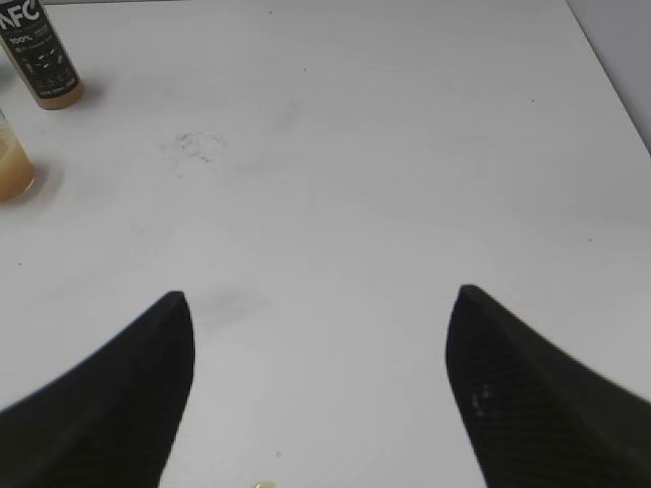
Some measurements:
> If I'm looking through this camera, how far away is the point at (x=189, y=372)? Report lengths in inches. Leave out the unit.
4.6
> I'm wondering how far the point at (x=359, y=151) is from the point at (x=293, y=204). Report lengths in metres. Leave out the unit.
0.088
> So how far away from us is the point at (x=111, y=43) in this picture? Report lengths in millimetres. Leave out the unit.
587
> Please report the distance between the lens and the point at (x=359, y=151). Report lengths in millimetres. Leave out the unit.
468
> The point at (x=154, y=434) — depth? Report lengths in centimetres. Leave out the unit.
9.4
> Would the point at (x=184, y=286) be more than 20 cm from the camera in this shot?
yes
